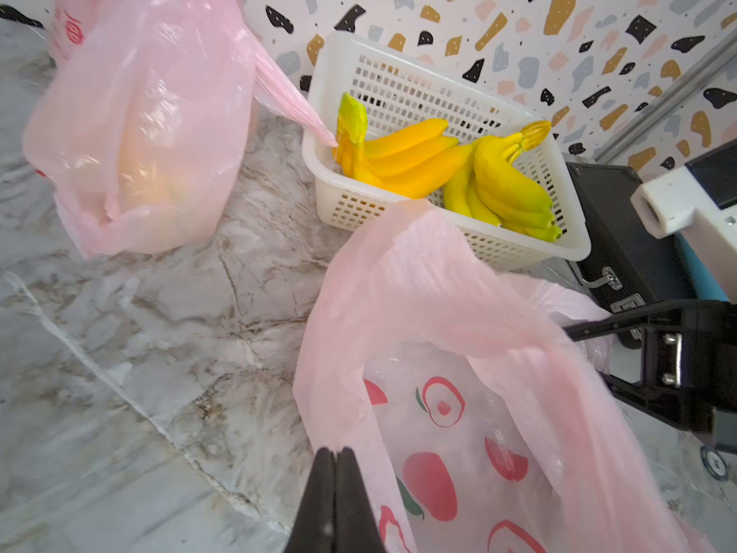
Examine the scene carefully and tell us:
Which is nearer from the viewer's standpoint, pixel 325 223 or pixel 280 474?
pixel 280 474

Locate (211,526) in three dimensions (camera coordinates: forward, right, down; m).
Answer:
(0.220, -0.120, 0.179)

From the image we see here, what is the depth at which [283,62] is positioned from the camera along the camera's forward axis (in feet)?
1.581

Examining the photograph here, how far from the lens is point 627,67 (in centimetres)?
60.6

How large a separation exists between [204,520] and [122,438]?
0.088 meters

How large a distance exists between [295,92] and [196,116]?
82 mm

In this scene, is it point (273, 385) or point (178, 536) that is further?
point (273, 385)

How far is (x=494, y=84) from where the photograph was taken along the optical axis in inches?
23.11

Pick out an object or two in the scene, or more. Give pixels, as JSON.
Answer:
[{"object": "open pink bag", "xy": [427, 297]}]

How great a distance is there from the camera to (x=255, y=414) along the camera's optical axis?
26.6cm

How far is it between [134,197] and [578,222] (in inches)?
18.59

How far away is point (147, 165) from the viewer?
224 mm

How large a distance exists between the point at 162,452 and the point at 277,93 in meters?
0.288

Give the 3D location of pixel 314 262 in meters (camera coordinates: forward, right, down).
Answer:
(0.361, -0.065, -0.015)

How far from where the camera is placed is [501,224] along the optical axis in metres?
0.441

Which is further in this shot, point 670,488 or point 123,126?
point 670,488

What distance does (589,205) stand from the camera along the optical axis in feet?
1.737

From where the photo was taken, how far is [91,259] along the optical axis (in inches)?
10.56
